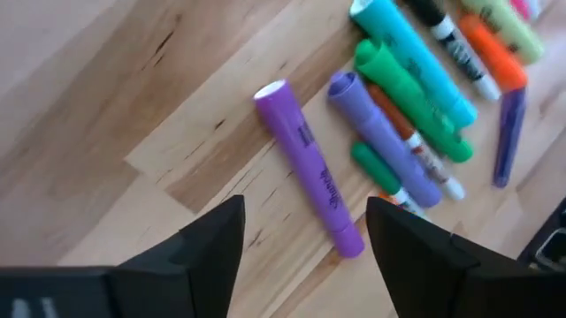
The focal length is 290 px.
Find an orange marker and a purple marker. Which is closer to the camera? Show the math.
Orange marker: at (501, 63), depth ≈ 21.3 cm
Purple marker: at (278, 106), depth ≈ 13.7 cm
Comparison: 13.7 < 21.3
Answer: purple marker
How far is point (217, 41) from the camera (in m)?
0.133
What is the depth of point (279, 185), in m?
0.168
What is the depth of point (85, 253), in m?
0.132
